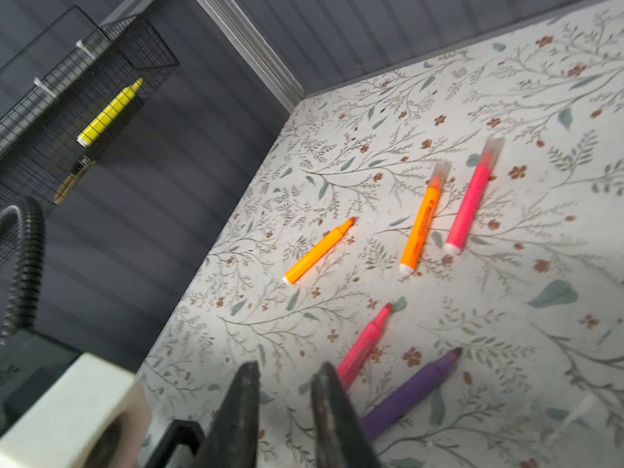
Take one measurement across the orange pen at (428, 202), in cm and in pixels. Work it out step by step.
Real size ~ 13.5 cm
Opposite edges: (404, 275), (443, 161)
Apparent size = sqrt((443 - 404)**2 + (275 - 161)**2) = 120 px
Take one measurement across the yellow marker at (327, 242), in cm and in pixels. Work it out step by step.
Real size ~ 12.2 cm
Opposite edges: (286, 282), (355, 217)
Apparent size = sqrt((355 - 286)**2 + (282 - 217)**2) = 95 px
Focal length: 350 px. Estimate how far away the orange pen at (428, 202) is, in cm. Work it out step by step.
Depth = focal length * real size / apparent size = 350 * 13.5 / 120 = 39.4 cm
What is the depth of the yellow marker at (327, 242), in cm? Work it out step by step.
Depth = focal length * real size / apparent size = 350 * 12.2 / 95 = 44.9 cm
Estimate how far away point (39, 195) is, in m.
0.556
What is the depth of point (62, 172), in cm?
57.5
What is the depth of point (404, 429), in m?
0.282
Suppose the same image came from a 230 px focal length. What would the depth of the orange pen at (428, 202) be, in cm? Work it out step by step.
Depth = focal length * real size / apparent size = 230 * 13.5 / 120 = 25.9 cm
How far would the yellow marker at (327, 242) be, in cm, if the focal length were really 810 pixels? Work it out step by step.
Depth = focal length * real size / apparent size = 810 * 12.2 / 95 = 104.0 cm
